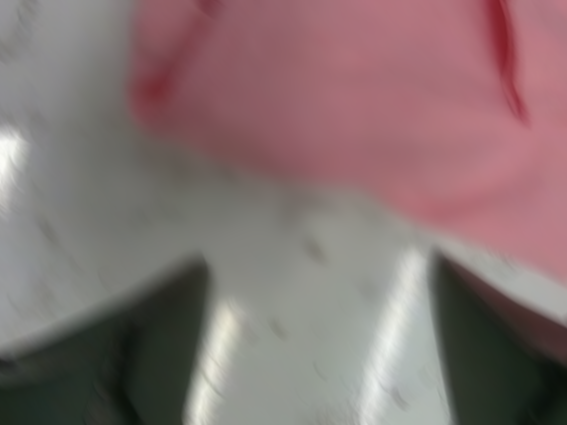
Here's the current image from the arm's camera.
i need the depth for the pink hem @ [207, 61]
Its depth is about 17.3cm.
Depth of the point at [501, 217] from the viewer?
Around 22.7cm.
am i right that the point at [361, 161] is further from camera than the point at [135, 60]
yes
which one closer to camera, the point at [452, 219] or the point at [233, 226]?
Closer: the point at [233, 226]
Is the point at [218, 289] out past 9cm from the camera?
yes
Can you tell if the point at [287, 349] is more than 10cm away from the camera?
yes
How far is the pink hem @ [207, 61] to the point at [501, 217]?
Around 14.9cm.
